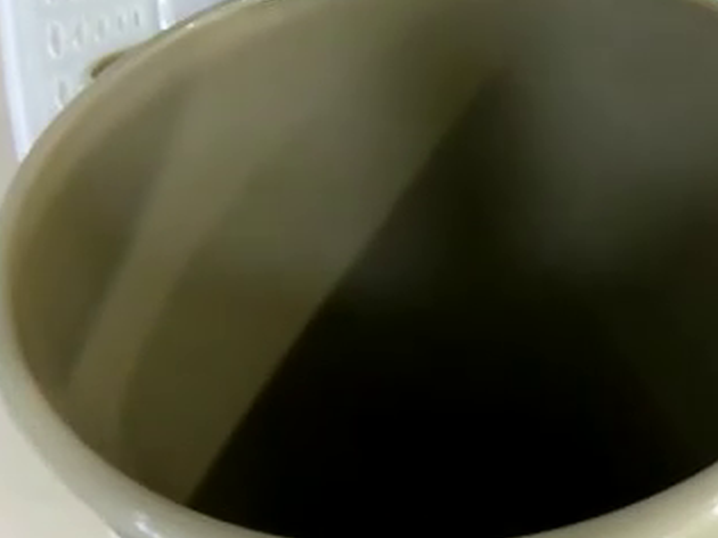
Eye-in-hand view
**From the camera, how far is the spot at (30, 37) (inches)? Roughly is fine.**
Its depth is about 6 inches.

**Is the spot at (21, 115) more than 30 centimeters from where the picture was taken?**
no

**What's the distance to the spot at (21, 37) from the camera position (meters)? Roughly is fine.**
The camera is 0.16 meters from the spot at (21, 37).

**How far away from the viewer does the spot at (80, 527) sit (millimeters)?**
Its depth is about 292 millimeters.

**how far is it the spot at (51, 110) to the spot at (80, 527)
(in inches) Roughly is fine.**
Somewhere around 7 inches.

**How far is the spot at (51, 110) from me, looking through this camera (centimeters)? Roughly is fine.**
17 centimeters or so.

